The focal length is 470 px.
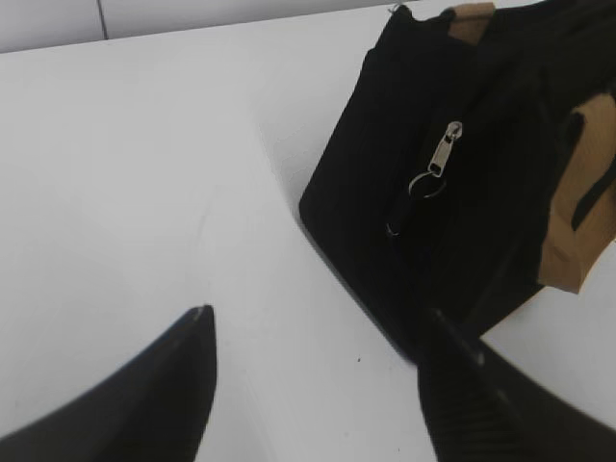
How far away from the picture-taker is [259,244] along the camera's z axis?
0.312m

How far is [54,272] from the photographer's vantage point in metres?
0.283

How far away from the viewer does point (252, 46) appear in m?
0.425

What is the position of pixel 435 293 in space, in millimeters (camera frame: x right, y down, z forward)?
(65, 39, 247)

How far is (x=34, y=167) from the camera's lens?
1.059 ft

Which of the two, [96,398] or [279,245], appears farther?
[279,245]

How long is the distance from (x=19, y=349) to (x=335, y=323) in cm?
17.4

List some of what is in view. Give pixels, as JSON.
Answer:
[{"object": "bag", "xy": [385, 221]}]

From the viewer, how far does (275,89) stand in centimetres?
40.0

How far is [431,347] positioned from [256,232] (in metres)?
0.220

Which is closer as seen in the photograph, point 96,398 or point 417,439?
point 96,398

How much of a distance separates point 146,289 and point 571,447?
0.258m

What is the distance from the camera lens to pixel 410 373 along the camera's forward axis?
0.276 m

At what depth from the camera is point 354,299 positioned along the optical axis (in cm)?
29.8

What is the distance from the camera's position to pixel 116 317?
27.3 cm

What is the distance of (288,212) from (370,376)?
0.123 metres

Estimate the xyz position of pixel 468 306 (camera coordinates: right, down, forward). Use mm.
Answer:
(80, 45, 242)

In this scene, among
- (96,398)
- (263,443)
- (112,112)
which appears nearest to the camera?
(96,398)
